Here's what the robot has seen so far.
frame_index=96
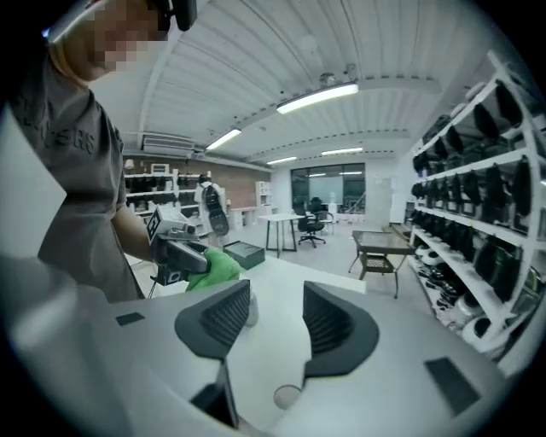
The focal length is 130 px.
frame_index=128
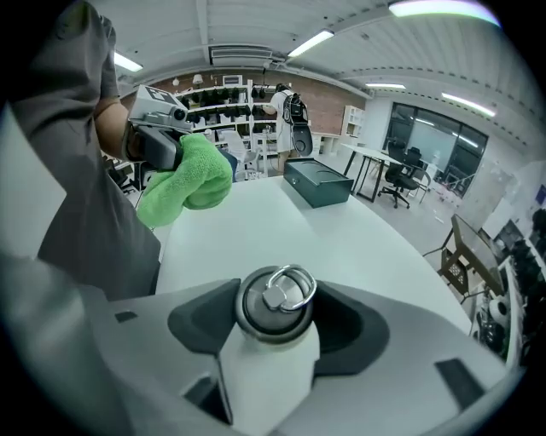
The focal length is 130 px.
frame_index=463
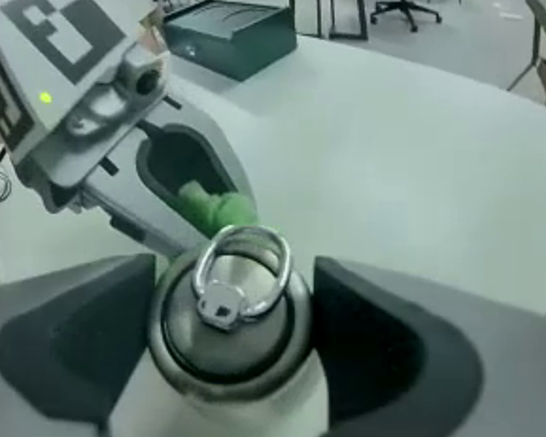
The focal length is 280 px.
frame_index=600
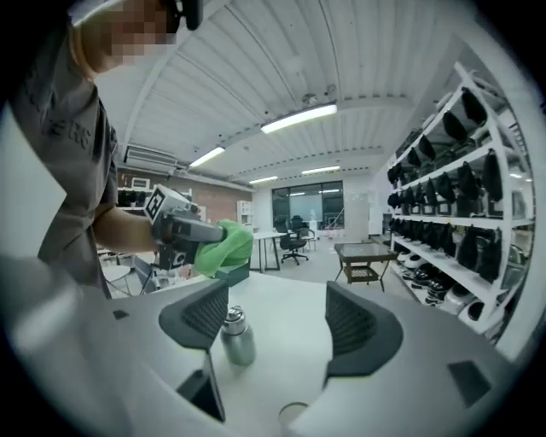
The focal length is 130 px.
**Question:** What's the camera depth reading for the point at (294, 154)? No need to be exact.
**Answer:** The camera is 3.6 meters from the point at (294, 154).

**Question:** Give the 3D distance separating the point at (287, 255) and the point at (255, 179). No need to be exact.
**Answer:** Roughly 3.5 meters in a straight line.

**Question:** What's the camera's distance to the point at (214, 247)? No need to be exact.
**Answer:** It's 0.2 meters away.

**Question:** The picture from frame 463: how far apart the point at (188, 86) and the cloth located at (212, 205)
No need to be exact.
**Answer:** approx 0.3 meters

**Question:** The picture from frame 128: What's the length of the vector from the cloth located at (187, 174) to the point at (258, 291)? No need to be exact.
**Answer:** Straight line: 0.1 meters.

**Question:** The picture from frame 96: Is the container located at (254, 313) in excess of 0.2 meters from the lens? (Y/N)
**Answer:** Y.

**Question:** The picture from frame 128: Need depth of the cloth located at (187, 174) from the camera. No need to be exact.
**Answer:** Roughly 0.1 meters from the viewpoint.

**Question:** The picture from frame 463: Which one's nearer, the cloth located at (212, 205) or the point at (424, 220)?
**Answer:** Closer: the cloth located at (212, 205)

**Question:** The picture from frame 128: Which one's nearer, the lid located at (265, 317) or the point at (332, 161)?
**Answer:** The lid located at (265, 317) is the nearer one.

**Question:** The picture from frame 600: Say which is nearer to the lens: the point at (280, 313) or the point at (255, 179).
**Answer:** The point at (280, 313) sits closer.

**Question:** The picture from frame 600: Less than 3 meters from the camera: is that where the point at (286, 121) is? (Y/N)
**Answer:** Y.

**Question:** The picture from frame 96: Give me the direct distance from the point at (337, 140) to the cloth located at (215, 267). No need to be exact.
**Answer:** I get 4.3 meters.

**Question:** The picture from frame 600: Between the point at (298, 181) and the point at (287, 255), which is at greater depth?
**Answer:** That's the point at (298, 181).

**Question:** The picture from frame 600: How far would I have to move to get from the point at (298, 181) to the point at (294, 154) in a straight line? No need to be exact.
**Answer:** It's about 1.6 meters.

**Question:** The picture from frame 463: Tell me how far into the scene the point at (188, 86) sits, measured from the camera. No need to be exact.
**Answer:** 0.4 meters, roughly.

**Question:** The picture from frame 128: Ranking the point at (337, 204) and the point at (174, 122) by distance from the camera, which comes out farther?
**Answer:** That would be the point at (337, 204).

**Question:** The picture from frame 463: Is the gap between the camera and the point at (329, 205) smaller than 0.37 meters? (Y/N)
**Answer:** Y.

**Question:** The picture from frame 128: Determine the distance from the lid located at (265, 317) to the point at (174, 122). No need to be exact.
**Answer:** Estimated: 0.3 meters.

